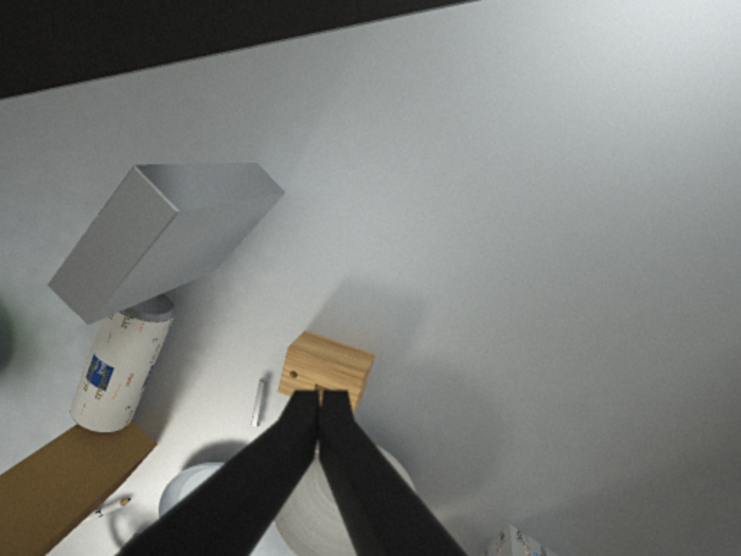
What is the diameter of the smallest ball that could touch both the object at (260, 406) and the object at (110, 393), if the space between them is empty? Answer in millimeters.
Approximately 89 millimeters.
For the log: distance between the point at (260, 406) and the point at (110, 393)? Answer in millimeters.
Approximately 127 millimeters.
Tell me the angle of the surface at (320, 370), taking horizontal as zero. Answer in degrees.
Approximately 0°.
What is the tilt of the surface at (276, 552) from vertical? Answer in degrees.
Approximately 89°.
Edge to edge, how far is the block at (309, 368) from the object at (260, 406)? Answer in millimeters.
Approximately 26 millimeters.
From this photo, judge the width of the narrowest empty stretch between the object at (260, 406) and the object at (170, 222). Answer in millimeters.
Approximately 103 millimeters.
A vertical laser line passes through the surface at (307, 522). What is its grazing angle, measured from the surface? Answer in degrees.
Approximately 28°.
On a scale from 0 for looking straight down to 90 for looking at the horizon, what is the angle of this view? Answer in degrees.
Approximately 17°.
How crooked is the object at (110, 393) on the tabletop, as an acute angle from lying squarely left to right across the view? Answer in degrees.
Approximately 61°.
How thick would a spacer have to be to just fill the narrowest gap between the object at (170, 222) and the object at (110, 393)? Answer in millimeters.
Approximately 46 millimeters.
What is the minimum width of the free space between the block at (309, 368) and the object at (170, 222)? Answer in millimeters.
Approximately 89 millimeters.
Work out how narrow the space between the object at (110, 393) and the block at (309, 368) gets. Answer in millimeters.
Approximately 109 millimeters.
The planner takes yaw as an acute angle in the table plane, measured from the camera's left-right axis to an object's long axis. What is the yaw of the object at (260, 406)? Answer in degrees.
Approximately 76°.
